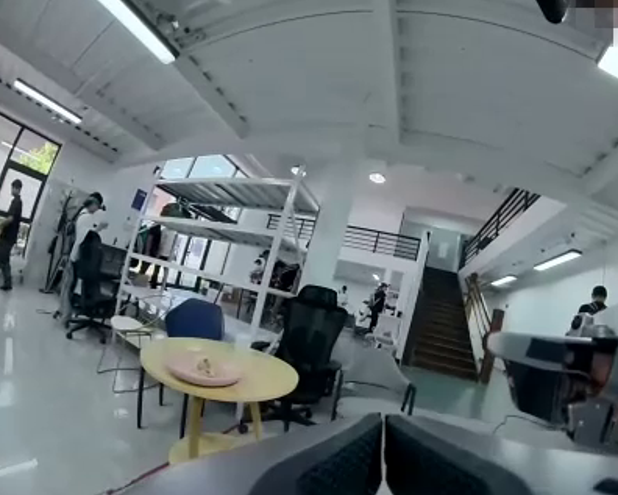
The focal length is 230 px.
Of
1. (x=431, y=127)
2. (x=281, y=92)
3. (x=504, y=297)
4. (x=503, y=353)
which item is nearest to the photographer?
(x=503, y=353)

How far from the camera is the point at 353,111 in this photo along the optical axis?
236.1 centimetres

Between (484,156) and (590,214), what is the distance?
5.838 ft

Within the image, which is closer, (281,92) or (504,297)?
(281,92)

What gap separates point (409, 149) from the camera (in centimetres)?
224.5

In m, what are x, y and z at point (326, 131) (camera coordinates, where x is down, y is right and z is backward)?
(-1.299, 0.153, -2.648)

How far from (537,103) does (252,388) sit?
8.552 ft

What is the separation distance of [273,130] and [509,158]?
8.803ft

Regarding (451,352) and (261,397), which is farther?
(451,352)

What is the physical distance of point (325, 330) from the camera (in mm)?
1821

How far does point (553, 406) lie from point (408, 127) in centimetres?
264.9

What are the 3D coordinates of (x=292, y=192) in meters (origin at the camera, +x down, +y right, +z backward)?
(-0.423, -0.132, -1.909)

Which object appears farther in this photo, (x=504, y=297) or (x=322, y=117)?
(x=504, y=297)

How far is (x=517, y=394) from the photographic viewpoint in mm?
151

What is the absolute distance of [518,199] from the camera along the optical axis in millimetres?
3315

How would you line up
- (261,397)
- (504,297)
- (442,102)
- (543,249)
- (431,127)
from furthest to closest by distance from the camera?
1. (504,297)
2. (543,249)
3. (431,127)
4. (442,102)
5. (261,397)

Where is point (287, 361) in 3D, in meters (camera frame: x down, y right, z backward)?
(0.908, -0.206, -1.814)

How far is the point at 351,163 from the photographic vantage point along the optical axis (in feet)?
7.90

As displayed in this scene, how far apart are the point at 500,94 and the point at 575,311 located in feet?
11.56

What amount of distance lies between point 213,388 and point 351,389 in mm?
1878

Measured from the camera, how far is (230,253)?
8.35 m

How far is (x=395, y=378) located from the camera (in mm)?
1407

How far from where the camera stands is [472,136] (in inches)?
76.47
